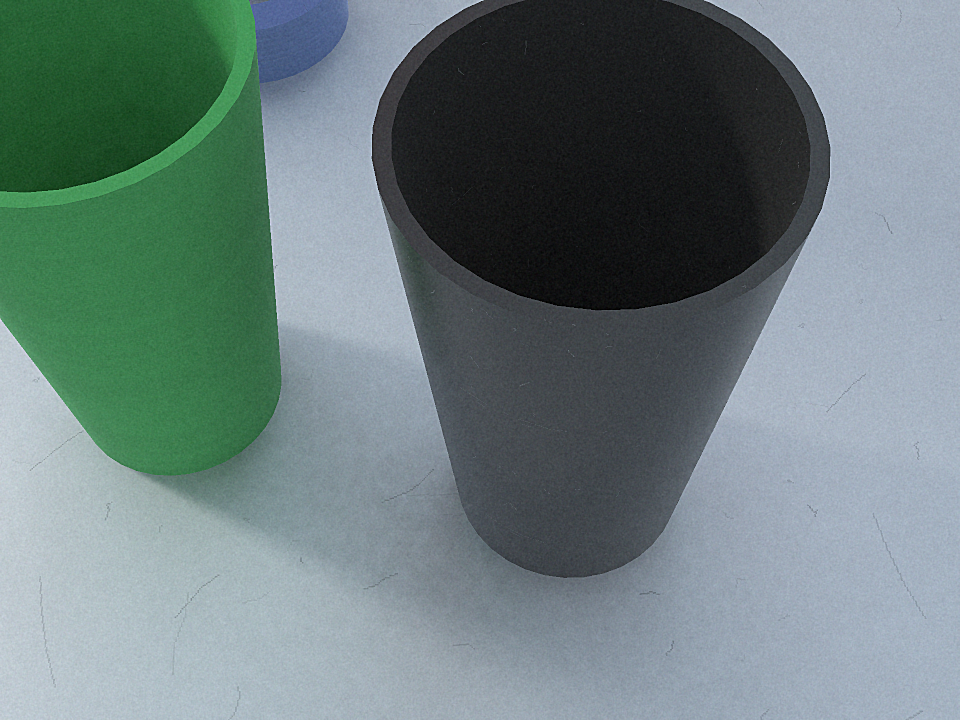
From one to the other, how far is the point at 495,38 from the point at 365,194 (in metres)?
0.123

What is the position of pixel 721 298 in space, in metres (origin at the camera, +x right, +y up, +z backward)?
(0.034, 0.009, -0.193)

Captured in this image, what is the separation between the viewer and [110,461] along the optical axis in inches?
12.08

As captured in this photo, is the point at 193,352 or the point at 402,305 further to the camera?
the point at 402,305

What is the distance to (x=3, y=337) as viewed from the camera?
0.325m

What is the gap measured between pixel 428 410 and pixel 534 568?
0.046m

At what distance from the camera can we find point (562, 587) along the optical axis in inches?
11.40

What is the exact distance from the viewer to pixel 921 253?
335 mm

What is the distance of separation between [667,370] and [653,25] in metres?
0.062

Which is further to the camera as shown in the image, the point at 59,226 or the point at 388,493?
the point at 388,493

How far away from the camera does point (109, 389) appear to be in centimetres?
26.6

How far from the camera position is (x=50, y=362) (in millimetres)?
261

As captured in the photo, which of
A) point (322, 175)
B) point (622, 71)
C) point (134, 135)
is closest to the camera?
point (622, 71)

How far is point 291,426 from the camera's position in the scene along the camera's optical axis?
31.1 cm

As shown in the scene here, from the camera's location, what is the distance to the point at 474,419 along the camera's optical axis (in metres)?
0.236

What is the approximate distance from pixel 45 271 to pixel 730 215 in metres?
0.118

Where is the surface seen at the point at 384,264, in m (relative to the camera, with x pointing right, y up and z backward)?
(-0.023, 0.023, -0.335)
